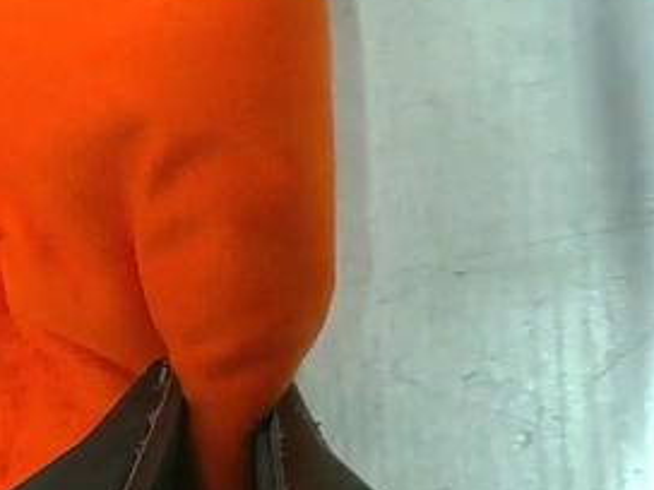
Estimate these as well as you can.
Need to know the nearer one: the point at (x=501, y=210) or the point at (x=311, y=145).
the point at (x=311, y=145)
Is it the point at (x=501, y=82) or the point at (x=162, y=140) that's closer to the camera?
the point at (x=162, y=140)
How far into the scene is the point at (x=433, y=366), counting from the camera?
about 15.6 centimeters
Does the gap between the lens and the point at (x=82, y=385) exceed 6.1 centimeters?
yep
